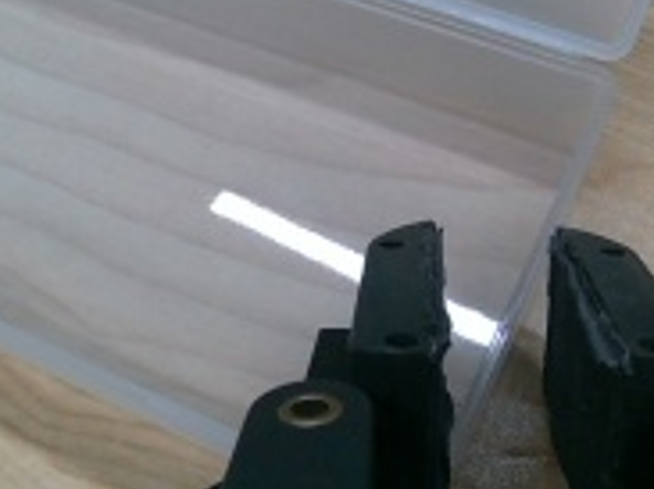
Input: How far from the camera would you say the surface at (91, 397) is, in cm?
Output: About 11.7 centimeters.
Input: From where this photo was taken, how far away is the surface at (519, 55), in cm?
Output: About 13.2 centimeters.
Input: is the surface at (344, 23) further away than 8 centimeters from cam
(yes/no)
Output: Yes.
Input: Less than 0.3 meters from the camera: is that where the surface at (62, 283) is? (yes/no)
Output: Yes.
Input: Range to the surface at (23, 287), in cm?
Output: About 12.8 centimeters.
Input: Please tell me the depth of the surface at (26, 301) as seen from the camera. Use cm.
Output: About 12.7 centimeters.
